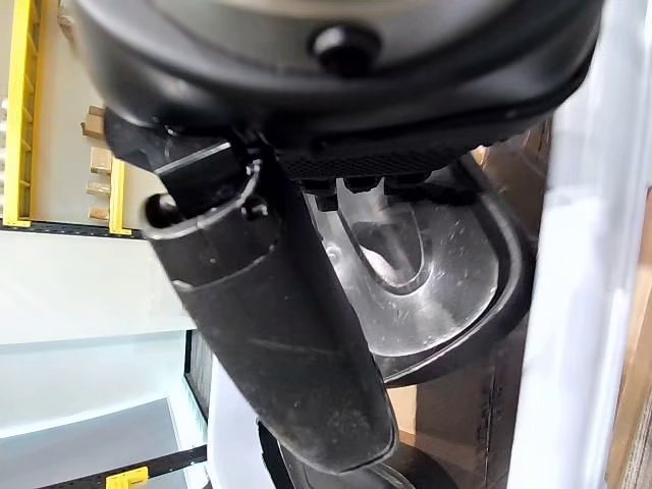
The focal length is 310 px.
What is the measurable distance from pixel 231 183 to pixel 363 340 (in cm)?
5.4

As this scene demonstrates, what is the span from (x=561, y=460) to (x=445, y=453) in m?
0.144

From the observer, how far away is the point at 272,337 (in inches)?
2.78

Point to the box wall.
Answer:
[576, 307]

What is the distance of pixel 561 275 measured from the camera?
0.123 metres

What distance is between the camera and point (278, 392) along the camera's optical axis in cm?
7.6

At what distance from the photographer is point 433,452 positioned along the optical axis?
243mm

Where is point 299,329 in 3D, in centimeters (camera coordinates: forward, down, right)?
(7.2, 1.7, -0.6)

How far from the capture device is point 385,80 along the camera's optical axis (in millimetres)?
47

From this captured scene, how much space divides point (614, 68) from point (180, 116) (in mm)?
166

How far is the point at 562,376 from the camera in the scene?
0.120 m

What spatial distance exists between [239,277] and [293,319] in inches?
0.63

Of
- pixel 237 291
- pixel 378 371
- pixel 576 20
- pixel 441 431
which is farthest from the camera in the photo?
pixel 441 431

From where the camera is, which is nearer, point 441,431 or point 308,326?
point 308,326

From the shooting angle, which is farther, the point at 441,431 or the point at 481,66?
the point at 441,431

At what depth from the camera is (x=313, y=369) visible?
0.076m

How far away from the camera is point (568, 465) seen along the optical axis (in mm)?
120

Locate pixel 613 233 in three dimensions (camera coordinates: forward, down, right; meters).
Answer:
(0.120, -0.008, 0.114)
